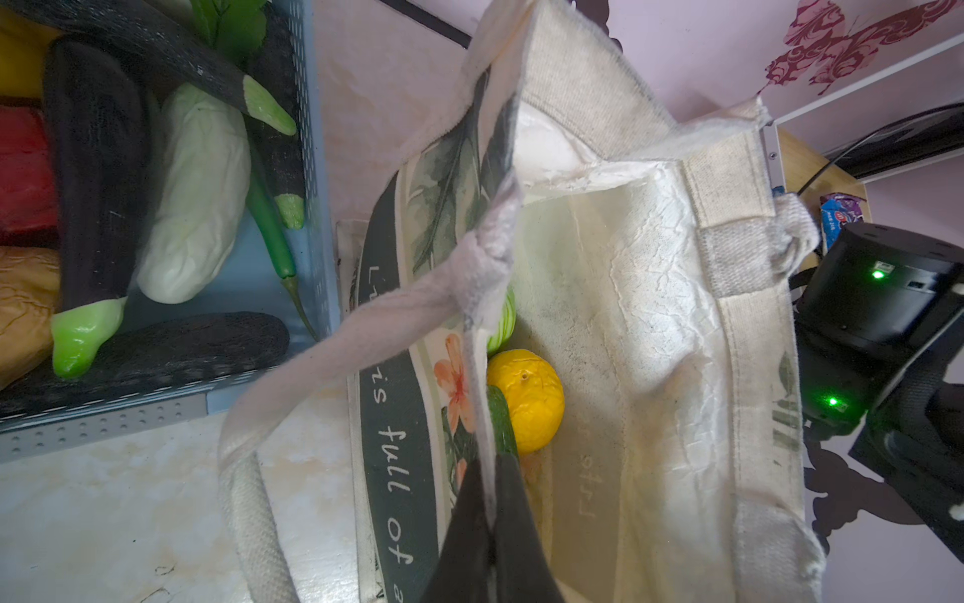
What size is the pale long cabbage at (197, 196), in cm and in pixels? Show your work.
Physical size ≈ 12.0 cm
Edges: (182, 301), (212, 97)
Size in pixels = sqrt((212 - 182)^2 + (301 - 97)^2) = 206 px
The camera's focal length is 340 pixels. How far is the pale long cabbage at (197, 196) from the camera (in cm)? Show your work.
Distance from the camera = focal length * physical size / size in pixels = 340 * 12.0 / 206 = 19.8 cm
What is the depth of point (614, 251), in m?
0.217
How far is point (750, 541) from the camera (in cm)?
18.8
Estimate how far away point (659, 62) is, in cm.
45.2
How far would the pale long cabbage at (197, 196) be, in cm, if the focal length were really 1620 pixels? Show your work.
Distance from the camera = focal length * physical size / size in pixels = 1620 * 12.0 / 206 = 94.4 cm
